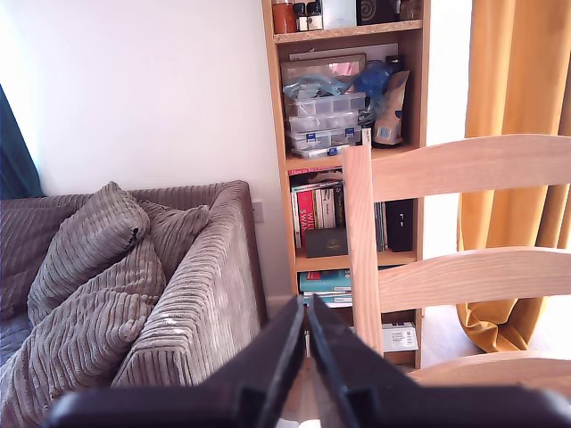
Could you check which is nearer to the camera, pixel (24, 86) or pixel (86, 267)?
Pixel (86, 267)
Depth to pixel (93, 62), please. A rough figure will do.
Approximately 1.5 m
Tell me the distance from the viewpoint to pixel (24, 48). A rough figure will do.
Approximately 1.5 m
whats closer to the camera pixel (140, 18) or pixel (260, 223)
Pixel (140, 18)
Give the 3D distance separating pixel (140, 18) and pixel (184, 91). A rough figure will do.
Approximately 0.3 m
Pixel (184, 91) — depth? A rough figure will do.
Approximately 1.5 m
